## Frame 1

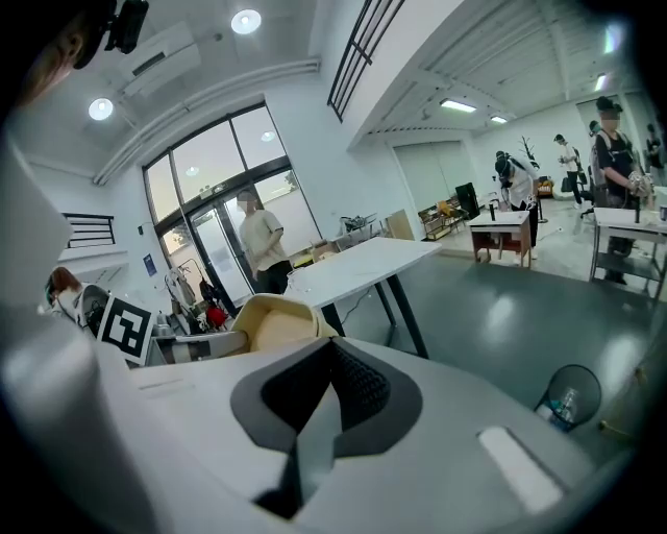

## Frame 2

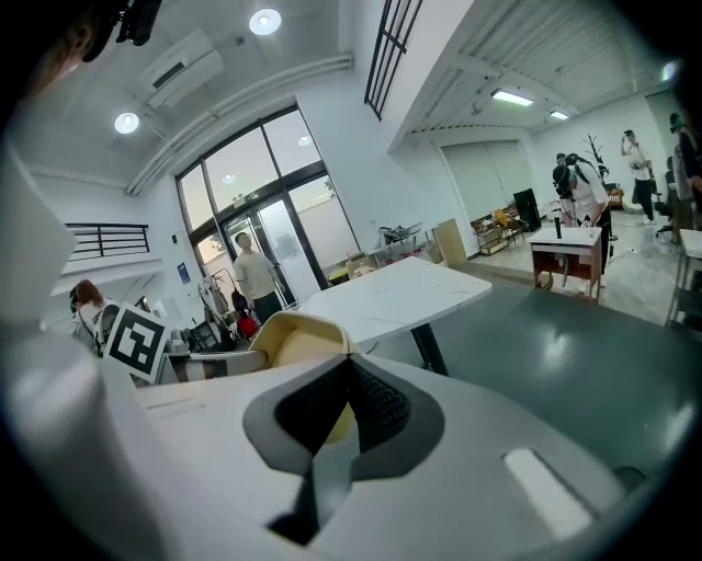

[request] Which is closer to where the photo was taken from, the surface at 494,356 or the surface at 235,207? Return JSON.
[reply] {"value": "surface at 494,356"}
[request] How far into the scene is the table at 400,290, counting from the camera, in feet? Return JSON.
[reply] {"value_ft": 1.9}
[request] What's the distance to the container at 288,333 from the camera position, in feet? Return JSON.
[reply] {"value_ft": 0.8}
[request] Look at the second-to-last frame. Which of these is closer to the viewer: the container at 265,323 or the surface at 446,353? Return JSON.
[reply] {"value": "container at 265,323"}
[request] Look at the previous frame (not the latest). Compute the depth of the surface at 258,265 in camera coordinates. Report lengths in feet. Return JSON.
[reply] {"value_ft": 5.1}
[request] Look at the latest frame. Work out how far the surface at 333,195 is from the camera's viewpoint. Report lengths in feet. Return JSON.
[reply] {"value_ft": 10.0}
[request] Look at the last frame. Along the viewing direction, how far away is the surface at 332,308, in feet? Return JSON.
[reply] {"value_ft": 2.2}
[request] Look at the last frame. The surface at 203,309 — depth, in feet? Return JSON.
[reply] {"value_ft": 9.6}
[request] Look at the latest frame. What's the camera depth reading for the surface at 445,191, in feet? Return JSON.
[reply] {"value_ft": 9.4}
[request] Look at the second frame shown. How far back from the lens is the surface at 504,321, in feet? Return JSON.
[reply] {"value_ft": 3.3}
